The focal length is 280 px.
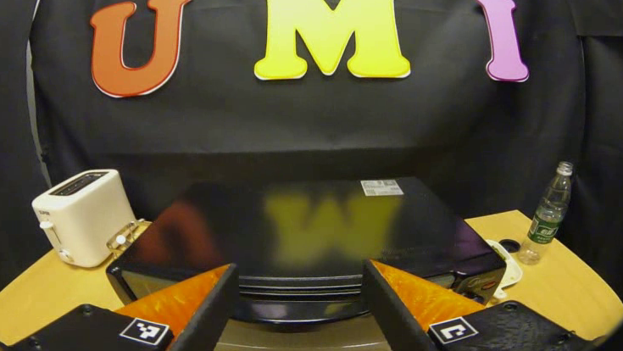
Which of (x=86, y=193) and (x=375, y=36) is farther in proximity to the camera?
(x=375, y=36)

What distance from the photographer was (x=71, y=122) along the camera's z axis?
0.491 meters

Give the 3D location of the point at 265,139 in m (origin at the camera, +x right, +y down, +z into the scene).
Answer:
(-0.093, -0.082, 0.539)

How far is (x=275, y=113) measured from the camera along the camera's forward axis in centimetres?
52.5

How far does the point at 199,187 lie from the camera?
320mm

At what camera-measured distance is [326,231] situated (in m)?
0.223

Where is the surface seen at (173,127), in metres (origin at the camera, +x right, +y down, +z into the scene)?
(-0.297, -0.112, 0.519)

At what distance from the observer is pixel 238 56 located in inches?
19.08

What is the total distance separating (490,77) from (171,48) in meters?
0.745

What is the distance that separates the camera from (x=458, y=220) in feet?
0.730

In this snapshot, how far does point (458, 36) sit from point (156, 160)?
777 millimetres

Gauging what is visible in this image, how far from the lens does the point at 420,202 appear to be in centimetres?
26.4

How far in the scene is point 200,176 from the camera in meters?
0.555

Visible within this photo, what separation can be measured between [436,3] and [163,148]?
2.449 feet

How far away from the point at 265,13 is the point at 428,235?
1.762ft

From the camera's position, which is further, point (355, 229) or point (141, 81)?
point (141, 81)

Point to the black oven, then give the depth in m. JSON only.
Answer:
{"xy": [308, 239], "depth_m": 0.213}
